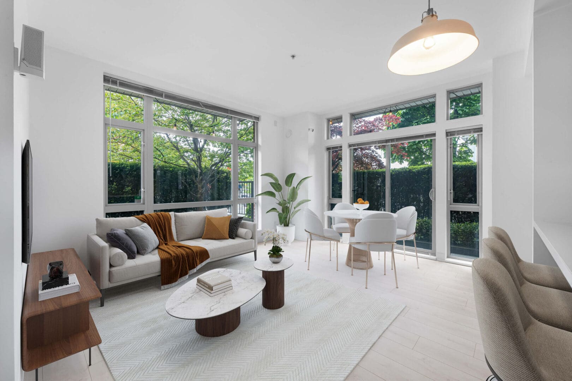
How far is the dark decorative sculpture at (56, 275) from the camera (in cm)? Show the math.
Edge pixels: (55, 261), (55, 288)
Physical span ~ 19.2 cm
Apparent span = 288 - 261 = 27 px
Focal length ~ 250 px
Depth = focal length * physical span / apparent span = 250 * 19.2 / 27 = 177.8 cm
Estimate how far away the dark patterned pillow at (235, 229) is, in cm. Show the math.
Edge pixels: (238, 216), (229, 238)
Physical span ~ 35.7 cm
Apparent span = sqrt((238 - 229)**2 + (238 - 216)**2) = 24 px
Depth = focal length * physical span / apparent span = 250 * 35.7 / 24 = 371.9 cm
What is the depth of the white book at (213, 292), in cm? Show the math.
Edge pixels: (196, 287), (232, 288)
Physical span ~ 29.9 cm
Apparent span = sqrt((232 - 196)**2 + (288 - 287)**2) = 36 px
Depth = focal length * physical span / apparent span = 250 * 29.9 / 36 = 207.6 cm
